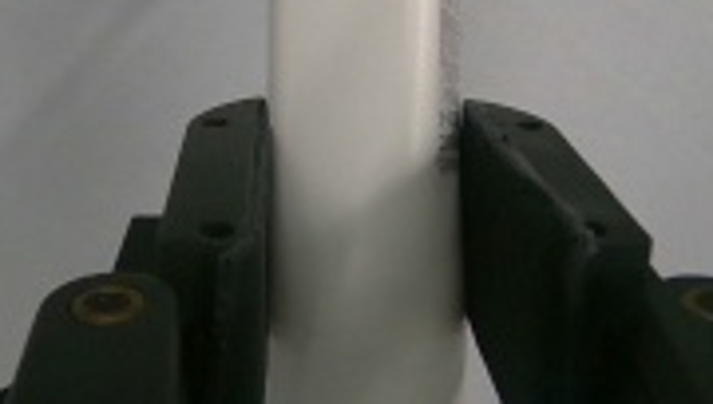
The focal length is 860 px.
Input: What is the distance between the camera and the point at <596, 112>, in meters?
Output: ~0.184 m.
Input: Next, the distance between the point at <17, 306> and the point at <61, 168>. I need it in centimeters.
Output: ~2.5 cm.
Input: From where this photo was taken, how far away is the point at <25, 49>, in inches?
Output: ~5.8 in.
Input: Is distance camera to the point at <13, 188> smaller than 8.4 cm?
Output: No.
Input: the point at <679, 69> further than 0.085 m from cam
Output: Yes.
